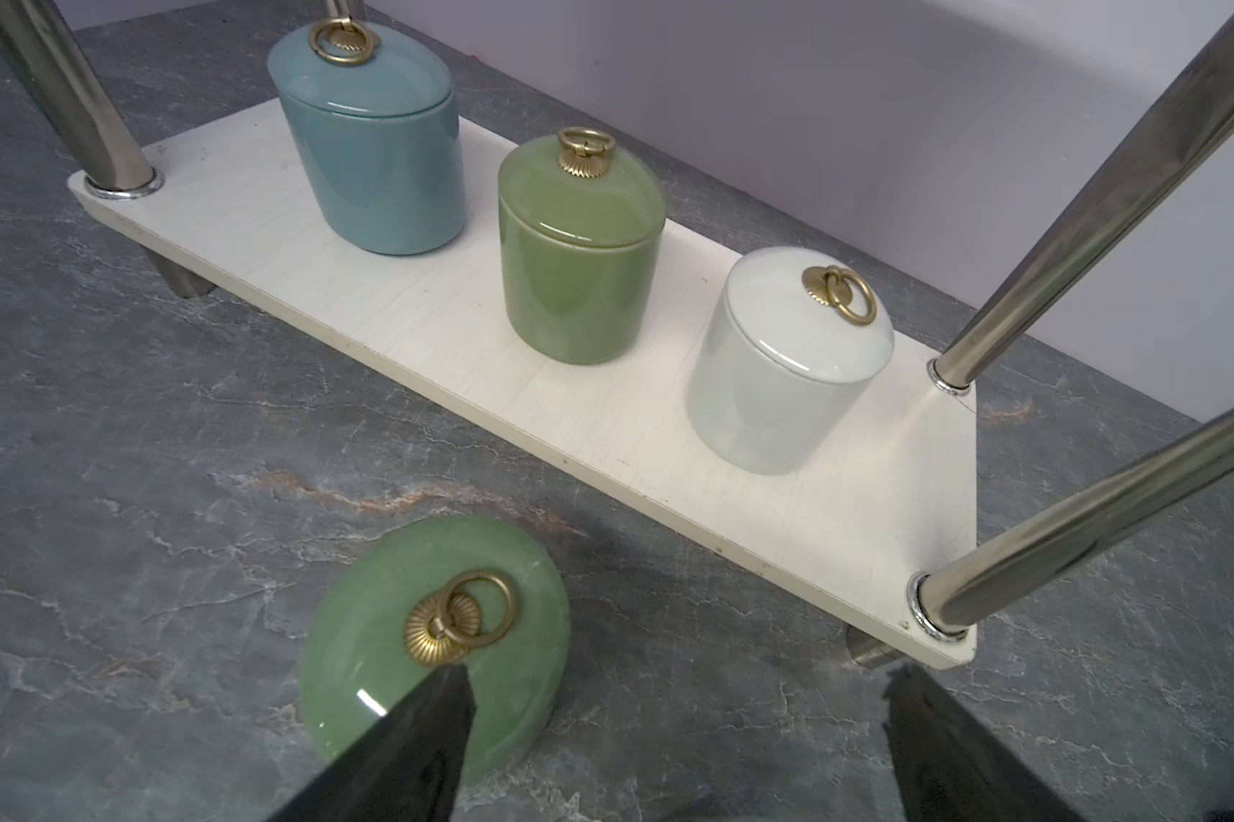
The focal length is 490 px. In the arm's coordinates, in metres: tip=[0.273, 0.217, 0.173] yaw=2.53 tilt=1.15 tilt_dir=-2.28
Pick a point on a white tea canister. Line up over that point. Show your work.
White tea canister: pixel (801, 337)
Going straight down, the gripper lands at: (600, 775)
Offset right in the image ≈ 0.052 m
Offset up in the image ≈ 0.122 m
Image right, in the arm's axes = (cos(yaw), sin(yaw)) = (cos(2.53), sin(2.53)) = (-0.819, 0.574)
Image up, in the arm's axes = (-sin(yaw), cos(yaw)) = (-0.574, -0.819)
Move = offset right × image right + offset up × image up = 0.052 × (-0.819, 0.574) + 0.122 × (-0.574, -0.819) = (-0.113, -0.070) m
Target = tip + move = (0.273, 0.217) + (-0.113, -0.070) = (0.160, 0.147) m
Length of the move = √((-0.113)² + (-0.070)²) = 0.133 m
Lined up before moving (within 0.02 m)? 0.133 ≥ 0.02, so no
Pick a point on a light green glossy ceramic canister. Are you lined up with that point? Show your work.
Light green glossy ceramic canister: pixel (464, 566)
Going straight down, the gripper lands at: (600, 775)
Offset right in the image ≈ -0.060 m
Offset up in the image ≈ 0.047 m
Image right, in the arm's axes = (cos(yaw), sin(yaw)) = (cos(2.53), sin(2.53)) = (-0.819, 0.574)
Image up, in the arm's axes = (-sin(yaw), cos(yaw)) = (-0.574, -0.819)
Move = offset right × image right + offset up × image up = -0.060 × (-0.819, 0.574) + 0.047 × (-0.574, -0.819) = (0.022, -0.073) m
Target = tip + move = (0.273, 0.217) + (0.022, -0.073) = (0.295, 0.144) m
Length of the move = √(0.022² + (-0.073)²) = 0.076 m
Lined up (within 0.02 m)? 0.076 ≥ 0.02, so no
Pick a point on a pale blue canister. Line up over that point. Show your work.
Pale blue canister: pixel (368, 100)
Going straight down, the gripper lands at: (600, 775)
Offset right in the image ≈ -0.136 m
Offset up in the image ≈ 0.213 m
Image right, in the arm's axes = (cos(yaw), sin(yaw)) = (cos(2.53), sin(2.53)) = (-0.819, 0.574)
Image up, in the arm's axes = (-sin(yaw), cos(yaw)) = (-0.574, -0.819)
Move = offset right × image right + offset up × image up = -0.136 × (-0.819, 0.574) + 0.213 × (-0.574, -0.819) = (-0.011, -0.253) m
Target = tip + move = (0.273, 0.217) + (-0.011, -0.253) = (0.262, -0.036) m
Length of the move = √((-0.011)² + (-0.253)²) = 0.253 m
Lined up before moving (within 0.02 m)? 0.253 ≥ 0.02, so no
